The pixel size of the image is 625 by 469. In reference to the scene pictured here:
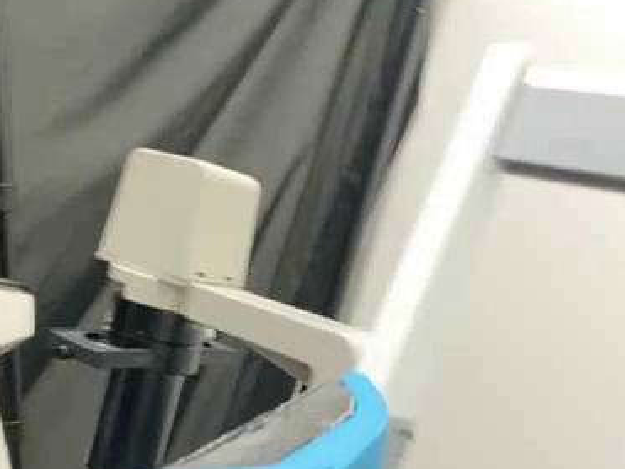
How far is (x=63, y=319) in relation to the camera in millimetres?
1047

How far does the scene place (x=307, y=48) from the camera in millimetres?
1184

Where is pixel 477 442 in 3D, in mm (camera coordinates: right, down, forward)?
(244, 309, 1085)

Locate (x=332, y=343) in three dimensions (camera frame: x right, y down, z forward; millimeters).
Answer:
(10, 51, 343)

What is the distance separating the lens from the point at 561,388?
3.404 ft

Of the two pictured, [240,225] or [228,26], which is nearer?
[240,225]

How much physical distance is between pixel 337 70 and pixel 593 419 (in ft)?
2.098

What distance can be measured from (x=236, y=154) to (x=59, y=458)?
572mm

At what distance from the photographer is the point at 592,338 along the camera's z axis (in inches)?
40.58

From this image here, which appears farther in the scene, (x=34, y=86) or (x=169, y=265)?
(x=34, y=86)

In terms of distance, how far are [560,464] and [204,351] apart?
2.431ft

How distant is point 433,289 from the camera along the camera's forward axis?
1.098 ft

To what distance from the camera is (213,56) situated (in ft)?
3.533

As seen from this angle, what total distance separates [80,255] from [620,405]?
2.504 feet

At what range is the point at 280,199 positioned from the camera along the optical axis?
122.7 cm

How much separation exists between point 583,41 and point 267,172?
48.8 centimetres

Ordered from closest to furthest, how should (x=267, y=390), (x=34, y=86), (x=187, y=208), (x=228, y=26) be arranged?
(x=187, y=208) → (x=34, y=86) → (x=228, y=26) → (x=267, y=390)

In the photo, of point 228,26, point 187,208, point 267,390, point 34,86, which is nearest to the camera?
point 187,208

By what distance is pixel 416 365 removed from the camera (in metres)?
0.338

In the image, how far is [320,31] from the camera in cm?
118.2

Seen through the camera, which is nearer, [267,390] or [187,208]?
[187,208]

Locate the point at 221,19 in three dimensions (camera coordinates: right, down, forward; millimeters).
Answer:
(-130, -303, 1070)

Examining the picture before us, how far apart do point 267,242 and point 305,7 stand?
367 mm
